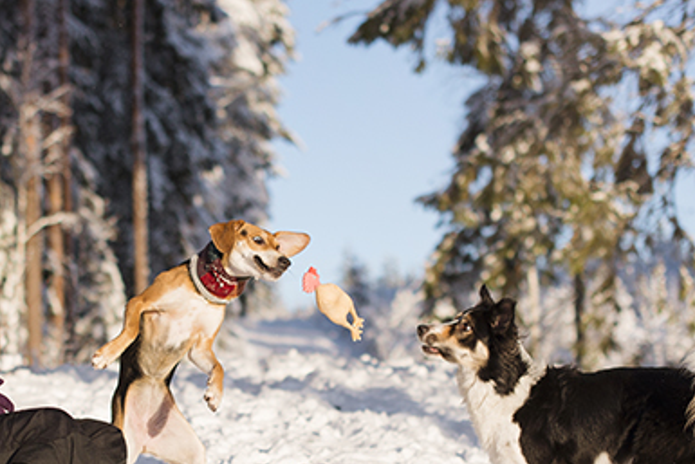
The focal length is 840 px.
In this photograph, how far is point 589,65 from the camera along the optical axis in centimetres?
1087

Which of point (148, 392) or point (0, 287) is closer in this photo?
point (148, 392)

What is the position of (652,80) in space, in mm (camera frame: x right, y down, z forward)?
(3277, -1615, 9937)

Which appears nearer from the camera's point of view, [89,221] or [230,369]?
[230,369]

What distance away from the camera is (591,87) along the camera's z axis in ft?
35.1

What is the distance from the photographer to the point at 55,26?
15.8 m

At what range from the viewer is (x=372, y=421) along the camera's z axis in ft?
22.6

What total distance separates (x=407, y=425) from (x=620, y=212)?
5295 mm

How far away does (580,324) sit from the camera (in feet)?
45.5

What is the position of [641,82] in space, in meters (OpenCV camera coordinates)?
(3.18, -1.61, 9.98)

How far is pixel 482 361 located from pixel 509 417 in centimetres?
31

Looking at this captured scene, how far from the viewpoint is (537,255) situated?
14947 millimetres

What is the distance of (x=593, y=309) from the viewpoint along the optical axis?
1266 cm

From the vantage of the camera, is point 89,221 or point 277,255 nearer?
point 277,255

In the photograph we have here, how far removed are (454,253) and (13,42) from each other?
31.1ft

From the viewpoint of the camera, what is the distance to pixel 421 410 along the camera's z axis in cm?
765

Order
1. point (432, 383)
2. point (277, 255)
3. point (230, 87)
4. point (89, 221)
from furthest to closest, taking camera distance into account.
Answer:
point (230, 87)
point (89, 221)
point (432, 383)
point (277, 255)

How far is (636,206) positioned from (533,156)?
1.43m

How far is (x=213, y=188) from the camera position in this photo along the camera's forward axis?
22037 millimetres

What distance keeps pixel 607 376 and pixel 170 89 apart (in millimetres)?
15741

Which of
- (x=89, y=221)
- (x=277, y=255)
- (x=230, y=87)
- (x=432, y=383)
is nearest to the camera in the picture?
(x=277, y=255)

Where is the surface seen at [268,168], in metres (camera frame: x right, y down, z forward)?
(-2.85, -2.18, 29.84)

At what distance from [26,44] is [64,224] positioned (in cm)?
365
